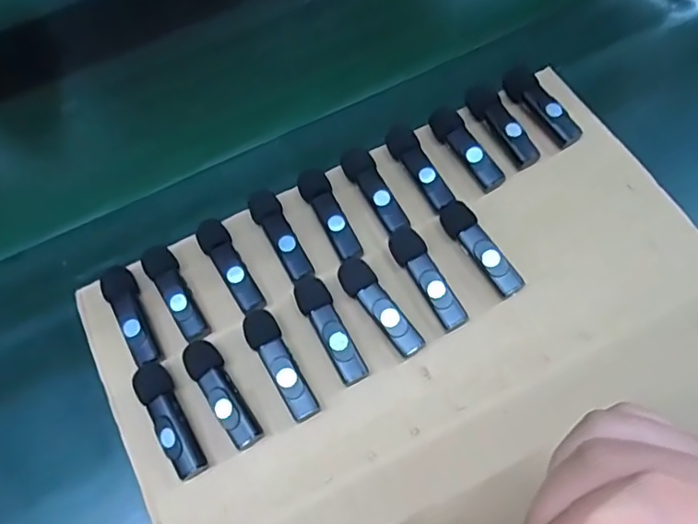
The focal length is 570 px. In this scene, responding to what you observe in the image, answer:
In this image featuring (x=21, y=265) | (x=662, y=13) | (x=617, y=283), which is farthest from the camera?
(x=662, y=13)

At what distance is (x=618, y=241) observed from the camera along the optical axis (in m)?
0.34

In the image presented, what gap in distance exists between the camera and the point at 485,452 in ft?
0.97

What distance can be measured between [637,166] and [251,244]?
0.25 m

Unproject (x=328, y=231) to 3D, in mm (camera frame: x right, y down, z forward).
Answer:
(-12, -19, 339)

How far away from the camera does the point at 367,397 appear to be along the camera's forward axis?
12.27 inches

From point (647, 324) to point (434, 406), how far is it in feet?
0.42

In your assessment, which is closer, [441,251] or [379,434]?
[379,434]

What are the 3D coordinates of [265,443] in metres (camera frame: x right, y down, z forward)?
(-0.046, 0.098, 0.305)

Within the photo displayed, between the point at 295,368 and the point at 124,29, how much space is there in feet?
1.56

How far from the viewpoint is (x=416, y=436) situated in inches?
11.91

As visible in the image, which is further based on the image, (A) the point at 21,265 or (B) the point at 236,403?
(A) the point at 21,265

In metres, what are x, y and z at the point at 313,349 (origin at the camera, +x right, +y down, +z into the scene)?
(-0.021, 0.050, 0.323)

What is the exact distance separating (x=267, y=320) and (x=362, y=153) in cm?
12.4

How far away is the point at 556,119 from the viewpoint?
0.36m

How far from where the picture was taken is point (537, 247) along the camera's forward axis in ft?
1.15

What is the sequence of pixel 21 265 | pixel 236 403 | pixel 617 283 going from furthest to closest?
1. pixel 21 265
2. pixel 617 283
3. pixel 236 403

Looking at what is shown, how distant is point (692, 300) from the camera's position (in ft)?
1.06

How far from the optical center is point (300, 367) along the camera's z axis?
1.046 ft

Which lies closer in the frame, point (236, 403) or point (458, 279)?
point (236, 403)

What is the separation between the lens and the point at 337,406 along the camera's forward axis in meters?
0.31

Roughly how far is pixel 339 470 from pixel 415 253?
128 millimetres

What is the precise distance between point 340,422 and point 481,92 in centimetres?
23.3
